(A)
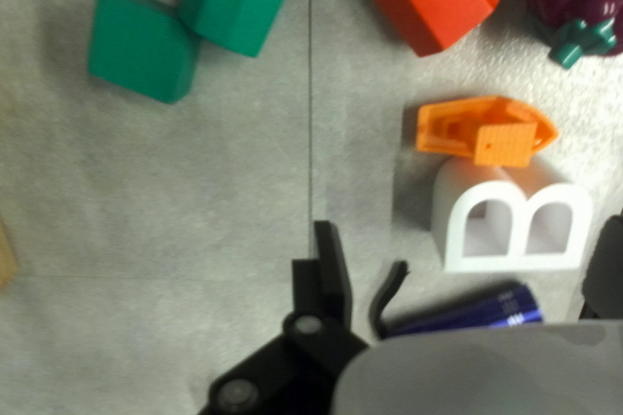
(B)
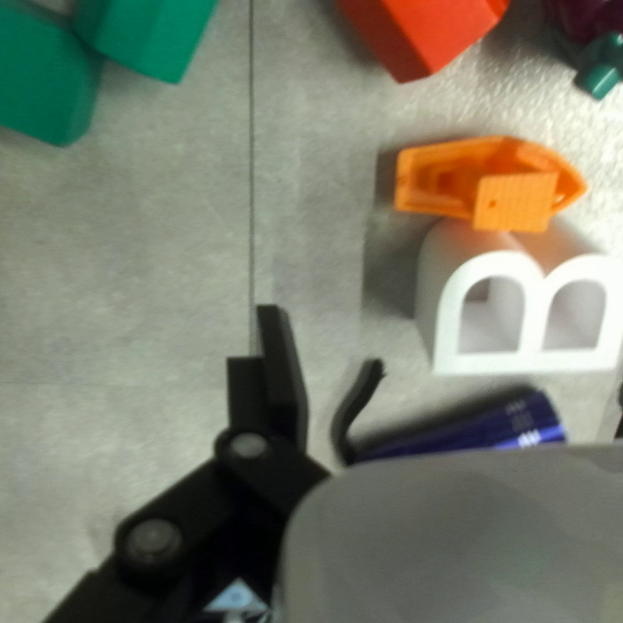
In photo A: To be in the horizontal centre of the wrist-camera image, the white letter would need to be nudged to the left.
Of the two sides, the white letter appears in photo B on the right.
